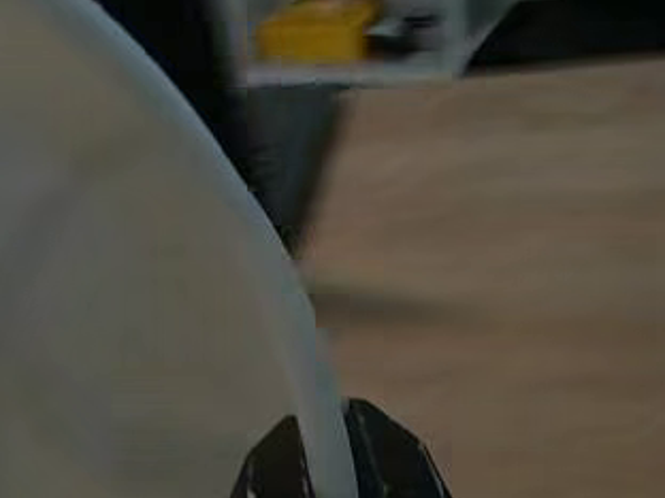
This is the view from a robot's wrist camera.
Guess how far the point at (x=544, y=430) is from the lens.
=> ~29.4 cm
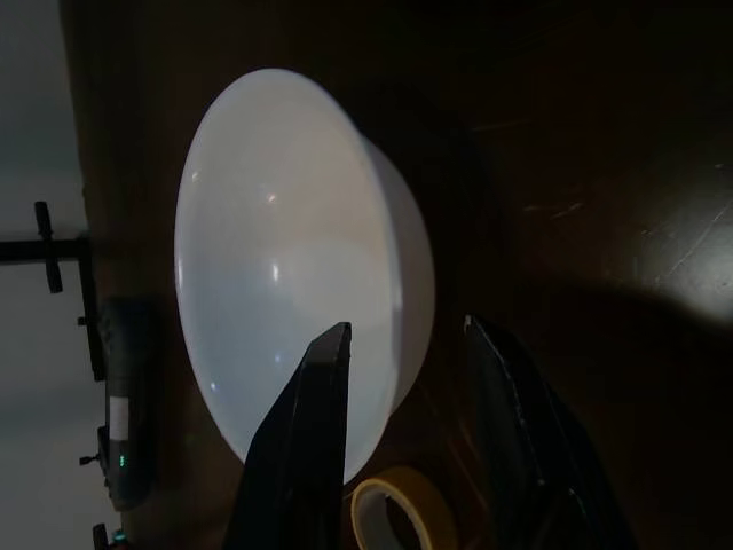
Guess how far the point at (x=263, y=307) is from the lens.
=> ~21.5 cm
